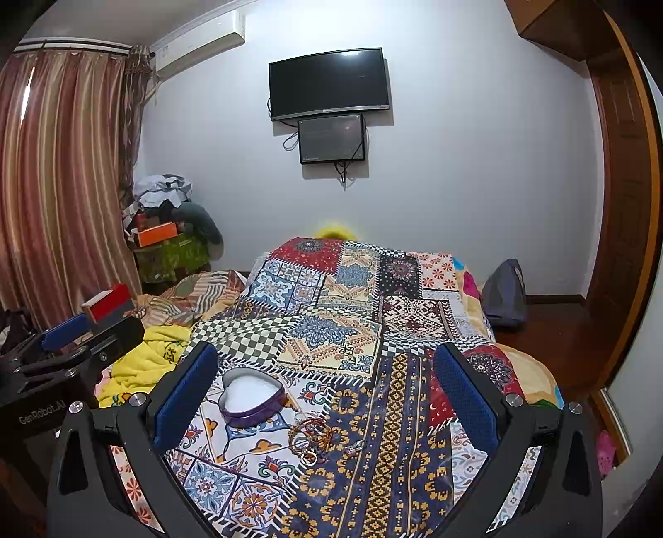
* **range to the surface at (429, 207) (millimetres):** 1426
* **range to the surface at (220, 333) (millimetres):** 529
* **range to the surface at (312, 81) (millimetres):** 1210
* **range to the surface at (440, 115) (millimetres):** 1183
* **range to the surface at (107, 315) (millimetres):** 898
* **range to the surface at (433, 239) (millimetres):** 1497
